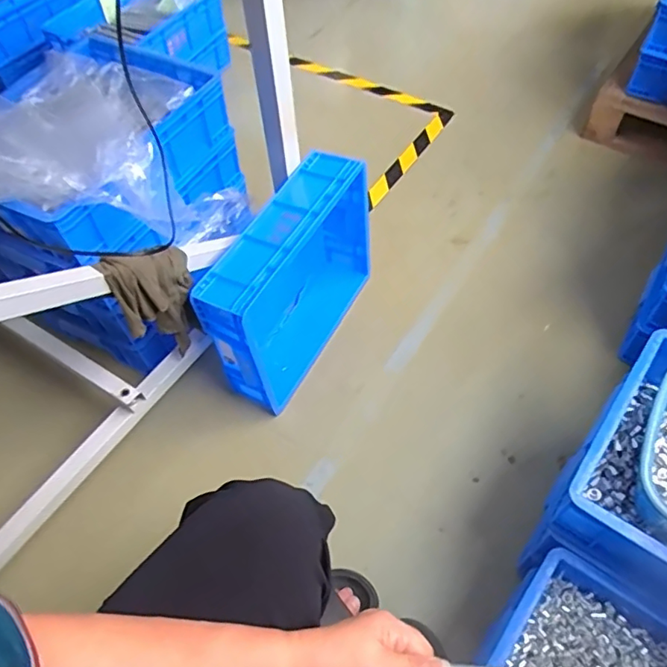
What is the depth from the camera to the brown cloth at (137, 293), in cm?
84.0
